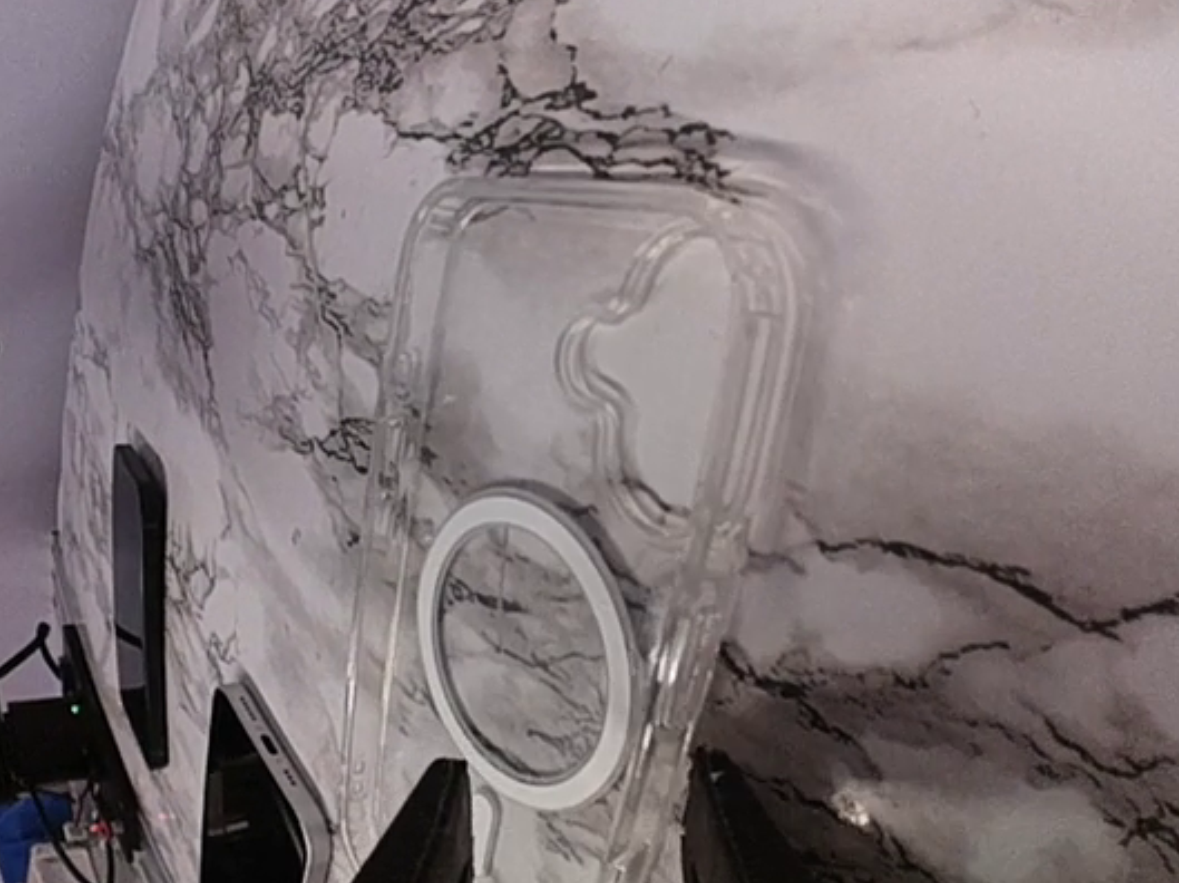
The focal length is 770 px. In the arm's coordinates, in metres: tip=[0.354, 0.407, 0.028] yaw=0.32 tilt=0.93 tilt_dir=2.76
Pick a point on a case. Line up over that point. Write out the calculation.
Case: at (591, 373)
Going straight down, the gripper lands at: (654, 760)
Error right in the picture ~ -0.010 m
Error up in the picture ~ 0.058 m
Picture right, in the arm's axes = (cos(yaw), sin(yaw)) = (cos(0.32), sin(0.32)) = (0.949, 0.315)
Picture up, in the arm's axes = (-sin(yaw), cos(yaw)) = (-0.315, 0.949)
Move = error right * picture right + error up * picture up = -0.010 * (0.949, 0.315) + 0.058 * (-0.315, 0.949) = (-0.028, 0.052) m
Target = tip + move = (0.354, 0.407) + (-0.028, 0.052) = (0.326, 0.459) m
Length of the move = sqrt((-0.028)**2 + 0.052**2) = 0.059 m
Already lined up (within 0.02 m)? 0.059 >= 0.02, so no
